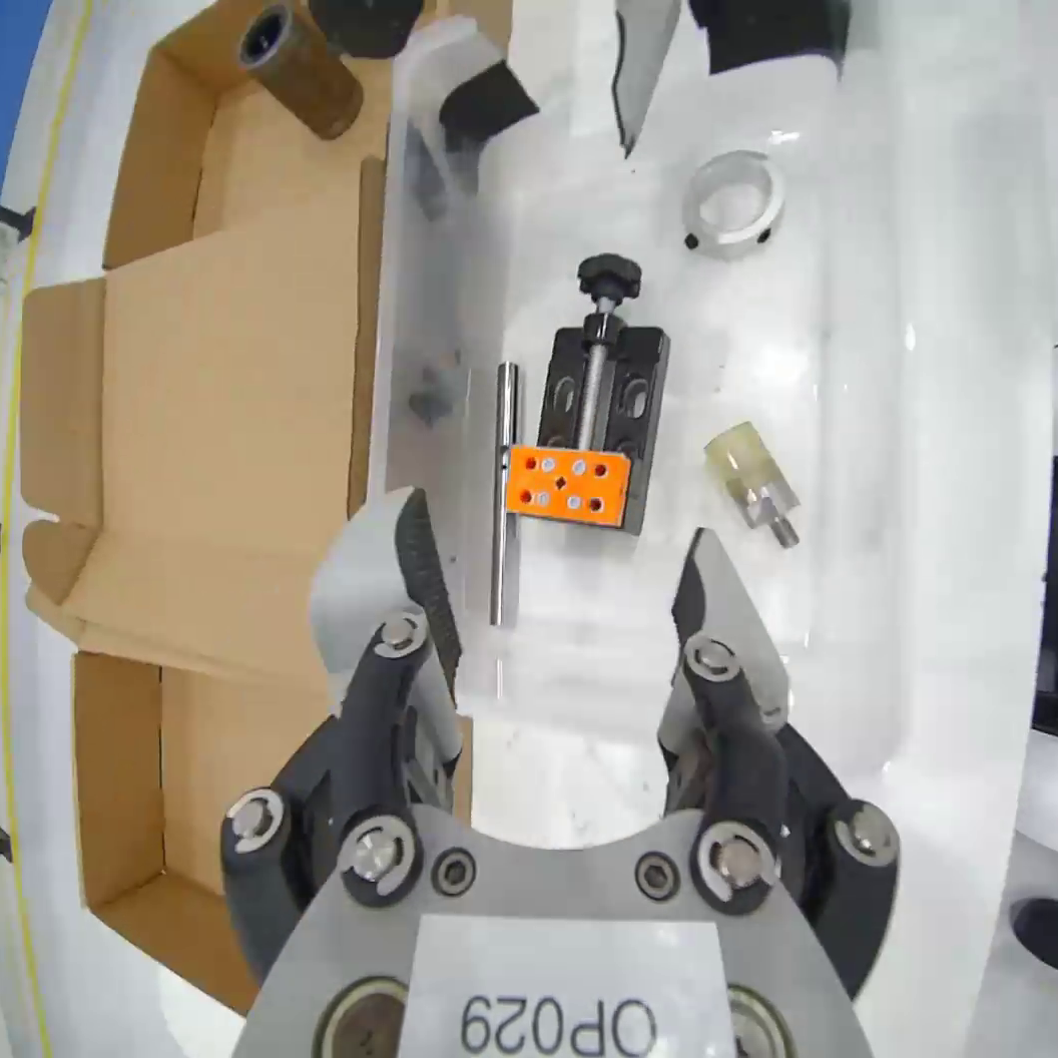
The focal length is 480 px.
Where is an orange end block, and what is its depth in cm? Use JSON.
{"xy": [551, 483], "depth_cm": 22.3}
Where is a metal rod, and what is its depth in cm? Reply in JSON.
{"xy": [507, 376], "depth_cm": 27.6}
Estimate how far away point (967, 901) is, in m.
0.196
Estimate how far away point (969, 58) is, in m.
0.204
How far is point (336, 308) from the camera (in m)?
0.266
